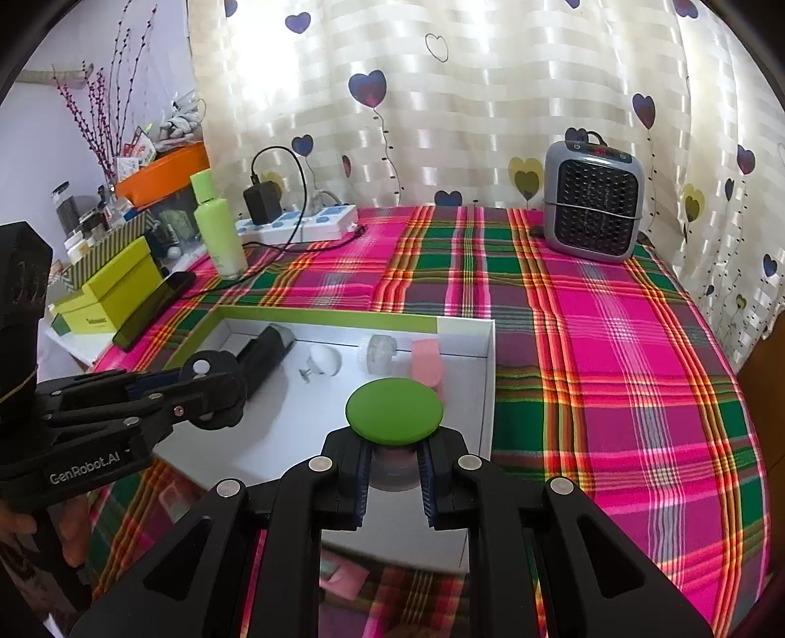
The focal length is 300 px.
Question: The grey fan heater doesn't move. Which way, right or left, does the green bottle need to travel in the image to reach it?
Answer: right

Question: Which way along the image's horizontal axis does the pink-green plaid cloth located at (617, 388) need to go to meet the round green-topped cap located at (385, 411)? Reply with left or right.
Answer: left

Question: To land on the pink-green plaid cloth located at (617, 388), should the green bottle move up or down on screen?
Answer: down

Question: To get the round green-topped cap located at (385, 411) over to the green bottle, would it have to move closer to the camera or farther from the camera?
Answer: farther

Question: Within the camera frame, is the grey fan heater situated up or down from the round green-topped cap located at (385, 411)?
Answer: up

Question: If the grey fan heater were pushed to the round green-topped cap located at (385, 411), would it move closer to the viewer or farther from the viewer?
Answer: closer

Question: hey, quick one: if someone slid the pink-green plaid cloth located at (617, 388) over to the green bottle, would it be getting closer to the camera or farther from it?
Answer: farther

